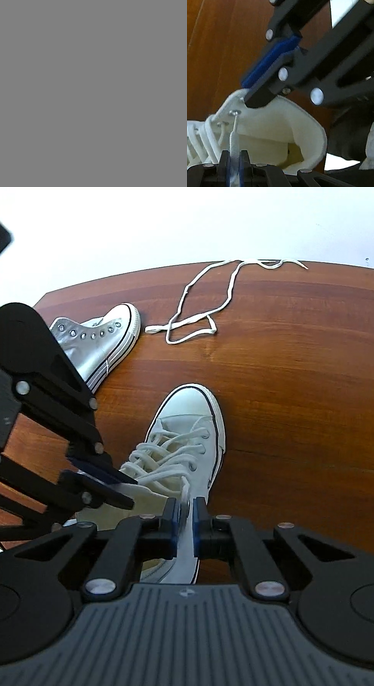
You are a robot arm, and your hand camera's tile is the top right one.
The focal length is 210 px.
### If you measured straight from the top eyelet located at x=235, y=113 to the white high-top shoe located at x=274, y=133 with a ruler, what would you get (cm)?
4.7 cm

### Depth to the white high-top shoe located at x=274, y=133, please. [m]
0.198 m

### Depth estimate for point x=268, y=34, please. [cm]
13.2 cm

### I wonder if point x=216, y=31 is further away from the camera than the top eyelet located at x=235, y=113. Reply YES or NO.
YES

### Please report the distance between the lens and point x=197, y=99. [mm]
271 mm

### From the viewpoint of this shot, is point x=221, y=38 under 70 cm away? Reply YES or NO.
YES

